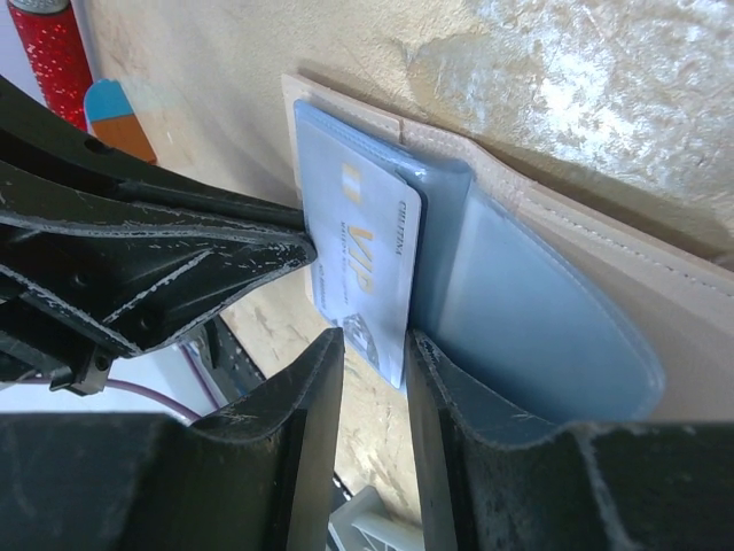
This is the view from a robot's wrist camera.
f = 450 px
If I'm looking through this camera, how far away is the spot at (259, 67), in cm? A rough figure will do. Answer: 17 centimeters
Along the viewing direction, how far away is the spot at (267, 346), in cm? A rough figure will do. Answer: 31 centimeters
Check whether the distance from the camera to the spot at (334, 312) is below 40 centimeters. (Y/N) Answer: Y
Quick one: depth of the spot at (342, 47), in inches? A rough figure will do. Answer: 5 inches
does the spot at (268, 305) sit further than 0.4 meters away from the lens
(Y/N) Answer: N
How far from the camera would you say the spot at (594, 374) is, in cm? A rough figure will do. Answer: 10 centimeters
